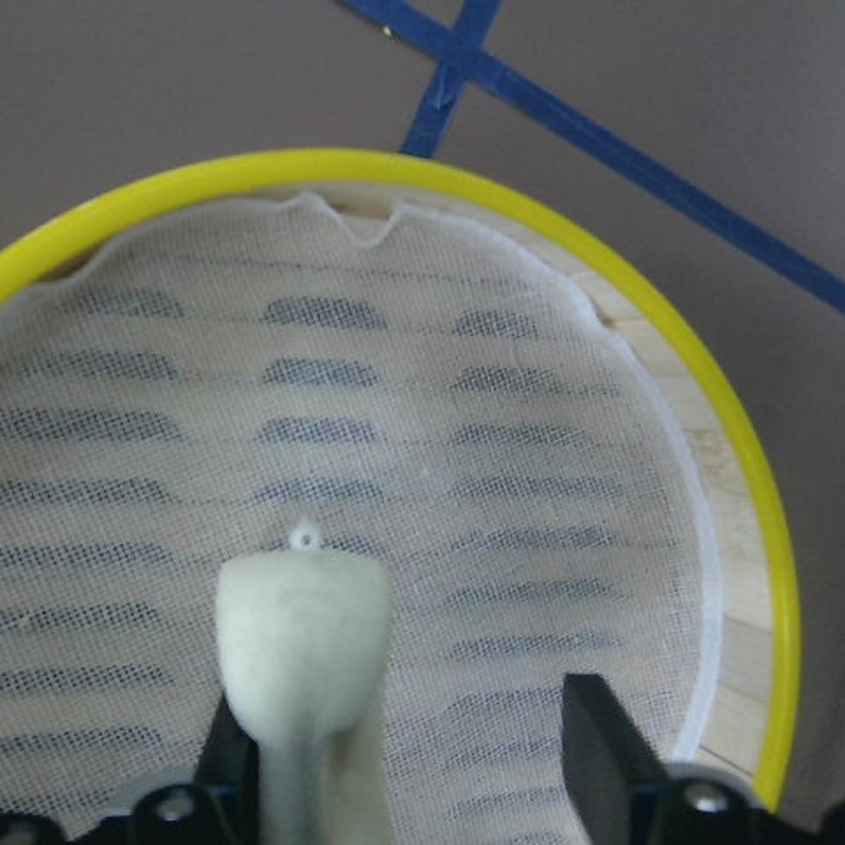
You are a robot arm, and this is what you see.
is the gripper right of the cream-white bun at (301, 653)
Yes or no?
yes

